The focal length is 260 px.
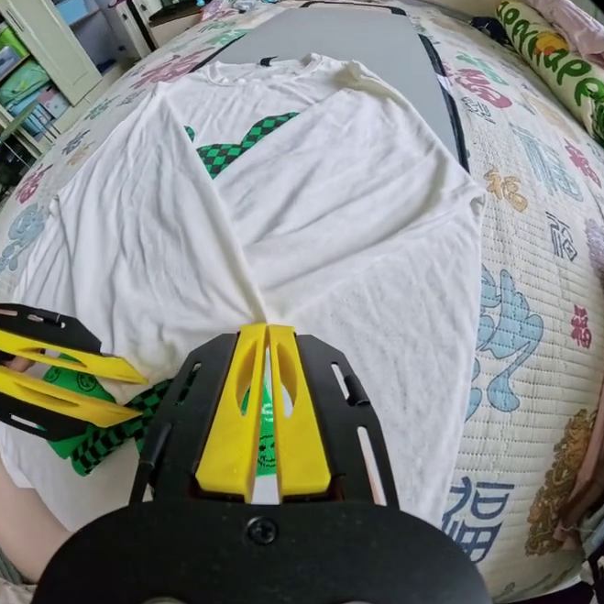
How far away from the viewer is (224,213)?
0.26m

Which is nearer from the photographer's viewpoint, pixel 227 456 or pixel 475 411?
pixel 227 456

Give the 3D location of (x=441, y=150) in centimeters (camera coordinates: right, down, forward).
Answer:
(18.2, -19.4, 27.9)

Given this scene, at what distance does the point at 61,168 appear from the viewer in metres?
0.39

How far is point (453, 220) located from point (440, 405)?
0.619 ft

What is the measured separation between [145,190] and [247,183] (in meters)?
0.16

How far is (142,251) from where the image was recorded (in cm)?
25.5

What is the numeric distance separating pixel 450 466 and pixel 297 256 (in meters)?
0.25

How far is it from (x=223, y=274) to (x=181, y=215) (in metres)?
0.10

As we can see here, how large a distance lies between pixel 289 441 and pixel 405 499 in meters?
0.19

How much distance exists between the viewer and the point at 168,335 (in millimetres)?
218

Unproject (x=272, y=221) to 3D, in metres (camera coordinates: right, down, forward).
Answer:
(-0.028, -0.082, 0.255)

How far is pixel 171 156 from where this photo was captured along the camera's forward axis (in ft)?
1.04

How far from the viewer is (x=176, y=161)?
31.0cm

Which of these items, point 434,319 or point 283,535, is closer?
point 283,535

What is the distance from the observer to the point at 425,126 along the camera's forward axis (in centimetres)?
29.4

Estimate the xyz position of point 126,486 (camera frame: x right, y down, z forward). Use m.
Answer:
(-0.166, 0.178, 0.169)

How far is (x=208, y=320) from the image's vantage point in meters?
0.22

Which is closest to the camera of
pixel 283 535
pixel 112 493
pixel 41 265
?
pixel 283 535

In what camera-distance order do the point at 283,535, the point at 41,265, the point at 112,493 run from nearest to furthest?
the point at 283,535 → the point at 112,493 → the point at 41,265

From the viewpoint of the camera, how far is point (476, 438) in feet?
0.66

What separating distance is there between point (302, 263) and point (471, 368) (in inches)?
7.68

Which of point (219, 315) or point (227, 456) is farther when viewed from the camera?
point (219, 315)
